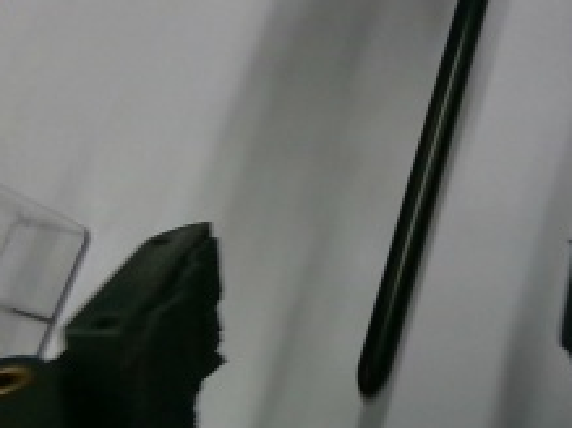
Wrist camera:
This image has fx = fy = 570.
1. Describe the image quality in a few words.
Dim, soft and slightly blurry.
2. For the log: distance between the spot at x=24, y=285 and the black rod at x=427, y=178? Roughly is fine.
7 inches
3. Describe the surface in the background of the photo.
It is a plain, smooth, pale grey or white surface.
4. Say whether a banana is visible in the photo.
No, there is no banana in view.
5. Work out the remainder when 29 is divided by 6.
The remainder is 5.
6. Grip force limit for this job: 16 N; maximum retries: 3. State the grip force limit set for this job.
The grip force limit is 16 N.
7. Report the depth value at the spot at x=220, y=369. Roughly is fine.
8 inches
8. What is the distance between the spot at x=560, y=176 and the spot at x=481, y=69, measured point to point? Roughly is fine.
2 inches
